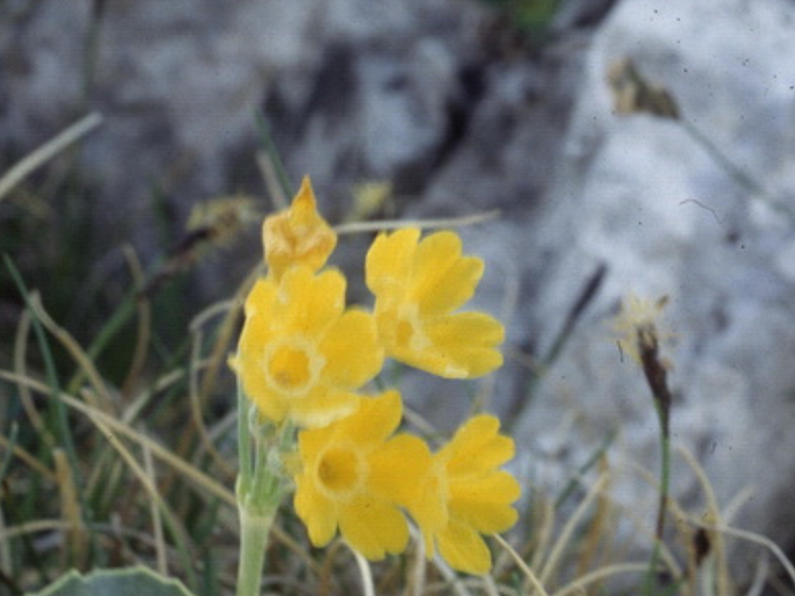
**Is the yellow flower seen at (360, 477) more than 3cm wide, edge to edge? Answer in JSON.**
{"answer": false}

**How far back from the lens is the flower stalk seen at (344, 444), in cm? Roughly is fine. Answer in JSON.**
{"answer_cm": 25}

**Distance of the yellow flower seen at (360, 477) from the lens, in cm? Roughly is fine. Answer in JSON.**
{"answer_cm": 25}

